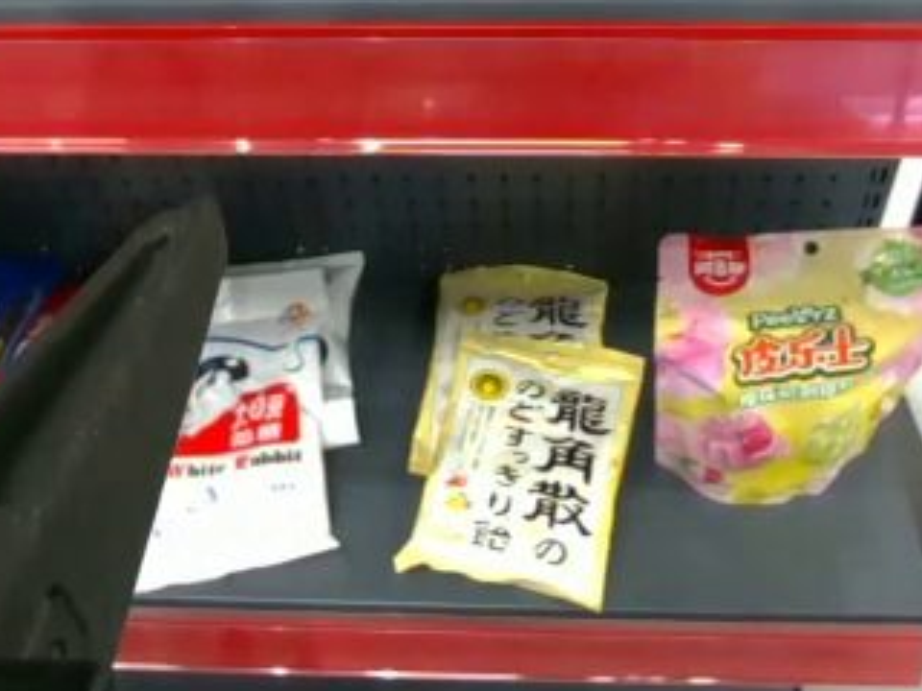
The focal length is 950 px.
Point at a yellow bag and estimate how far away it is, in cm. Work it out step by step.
Position in the image: (517, 516)
Edge pixels: (444, 448), (619, 482)
Span in the image = √((619 − 444)² + (482 − 448)²) = 178 px
True span ≈ 12.2 cm
Distance from the camera = focal length × true span ÷ span in the image = 950 × 12.2 ÷ 178 = 65.1 cm
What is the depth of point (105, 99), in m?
0.298
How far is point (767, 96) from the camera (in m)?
0.295
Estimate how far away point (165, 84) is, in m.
0.296
